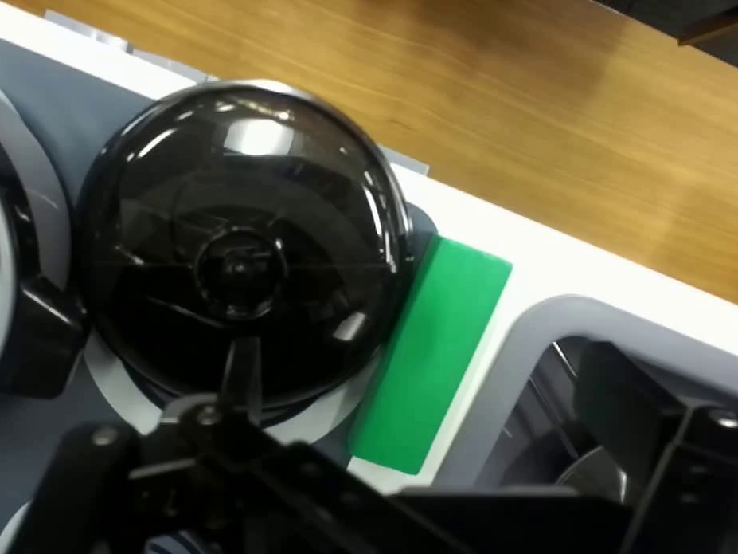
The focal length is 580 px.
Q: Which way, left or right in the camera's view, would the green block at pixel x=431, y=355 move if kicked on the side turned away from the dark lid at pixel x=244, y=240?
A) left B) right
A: A) left
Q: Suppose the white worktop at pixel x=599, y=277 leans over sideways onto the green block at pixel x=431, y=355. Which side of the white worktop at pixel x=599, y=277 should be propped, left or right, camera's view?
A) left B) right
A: A) left
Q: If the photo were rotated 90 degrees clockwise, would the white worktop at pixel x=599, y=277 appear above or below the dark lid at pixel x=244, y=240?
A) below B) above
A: A) below
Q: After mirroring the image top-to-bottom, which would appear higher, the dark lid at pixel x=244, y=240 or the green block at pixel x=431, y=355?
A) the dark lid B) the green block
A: B) the green block
